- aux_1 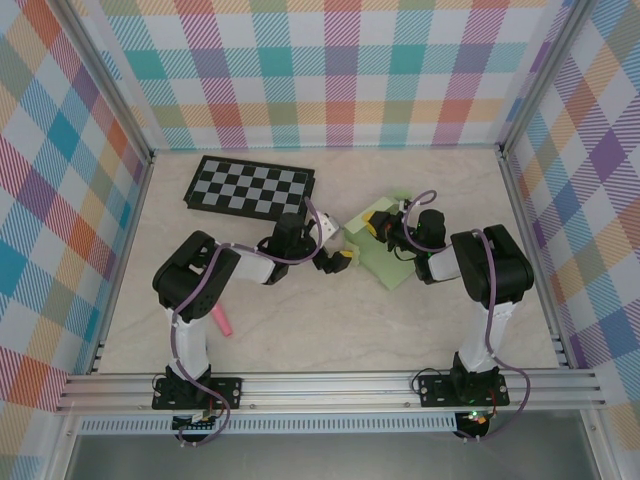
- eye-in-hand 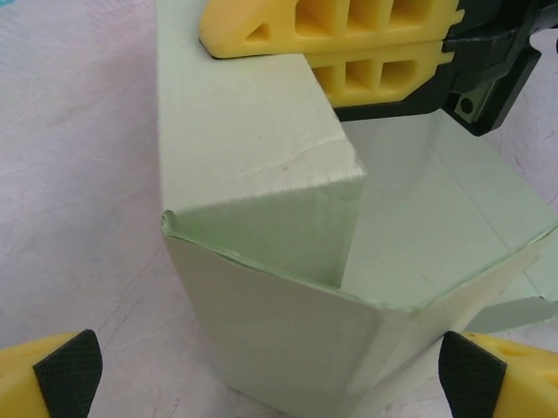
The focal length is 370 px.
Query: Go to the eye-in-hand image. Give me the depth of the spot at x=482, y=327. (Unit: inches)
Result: 6.4 in
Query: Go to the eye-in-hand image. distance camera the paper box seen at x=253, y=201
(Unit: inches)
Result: 2.6 in
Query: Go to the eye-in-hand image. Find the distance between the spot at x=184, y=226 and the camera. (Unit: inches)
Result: 2.6 in
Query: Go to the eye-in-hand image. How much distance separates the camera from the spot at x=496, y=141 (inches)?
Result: 9.9 in
